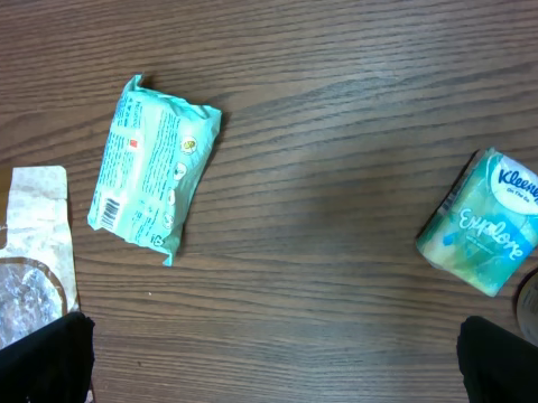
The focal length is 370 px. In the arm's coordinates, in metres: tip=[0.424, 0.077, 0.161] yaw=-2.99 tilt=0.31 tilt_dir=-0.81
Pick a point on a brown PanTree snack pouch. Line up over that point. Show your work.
Brown PanTree snack pouch: at (2, 283)
Spot straight below the gripper: (328, 208)
Error right in the image: about -0.266 m
Error up in the image: about -0.073 m
Image right, in the arm's axes = (cos(yaw), sin(yaw)) = (cos(-2.99), sin(-2.99)) = (-0.989, -0.151)
Image up, in the arm's axes = (-sin(yaw), cos(yaw)) = (0.151, -0.989)
Move = error right * image right + error up * image up = -0.266 * (-0.989, -0.151) + (-0.073) * (0.151, -0.989) = (0.252, 0.112) m
Target = tip + move = (0.424, 0.077) + (0.252, 0.112) = (0.676, 0.189) m
Length of the move = sqrt(0.252^2 + 0.112^2) = 0.276 m
Lined up before moving (within 0.02 m)? 0.276 >= 0.02, so no
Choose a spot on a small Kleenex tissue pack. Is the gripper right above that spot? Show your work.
Small Kleenex tissue pack: at (495, 216)
Spot straight below the gripper: (328, 208)
Error right in the image: about 0.099 m
Error up in the image: about 0.005 m, ignoring height (the point only appears below the landing spot because of the viewpoint)
Image right, in the arm's axes = (cos(yaw), sin(yaw)) = (cos(-2.99), sin(-2.99)) = (-0.989, -0.151)
Image up, in the arm's axes = (-sin(yaw), cos(yaw)) = (0.151, -0.989)
Move = error right * image right + error up * image up = 0.099 * (-0.989, -0.151) + 0.005 * (0.151, -0.989) = (-0.097, -0.020) m
Target = tip + move = (0.424, 0.077) + (-0.097, -0.020) = (0.327, 0.057) m
Length of the move = sqrt((-0.097)^2 + (-0.020)^2) = 0.099 m
Lined up (within 0.02 m)? 0.099 >= 0.02, so no
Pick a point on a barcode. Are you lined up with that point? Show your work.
Barcode: at (112, 205)
Spot straight below the gripper: (328, 208)
Error right in the image: about -0.156 m
Error up in the image: about 0.000 m
Image right, in the arm's axes = (cos(yaw), sin(yaw)) = (cos(-2.99), sin(-2.99)) = (-0.989, -0.151)
Image up, in the arm's axes = (-sin(yaw), cos(yaw)) = (0.151, -0.989)
Move = error right * image right + error up * image up = -0.156 * (-0.989, -0.151) + 0.000 * (0.151, -0.989) = (0.154, 0.024) m
Target = tip + move = (0.424, 0.077) + (0.154, 0.024) = (0.578, 0.101) m
Length of the move = sqrt(0.154^2 + 0.024^2) = 0.156 m
Lined up (within 0.02 m)? 0.156 >= 0.02, so no
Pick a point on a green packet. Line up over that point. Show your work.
Green packet: at (165, 129)
Spot straight below the gripper: (328, 208)
Error right in the image: about -0.108 m
Error up in the image: about 0.054 m
Image right, in the arm's axes = (cos(yaw), sin(yaw)) = (cos(-2.99), sin(-2.99)) = (-0.989, -0.151)
Image up, in the arm's axes = (-sin(yaw), cos(yaw)) = (0.151, -0.989)
Move = error right * image right + error up * image up = -0.108 * (-0.989, -0.151) + 0.054 * (0.151, -0.989) = (0.115, -0.037) m
Target = tip + move = (0.424, 0.077) + (0.115, -0.037) = (0.539, 0.040) m
Length of the move = sqrt(0.115^2 + (-0.037)^2) = 0.121 m
Lined up before moving (within 0.02 m)? 0.121 >= 0.02, so no
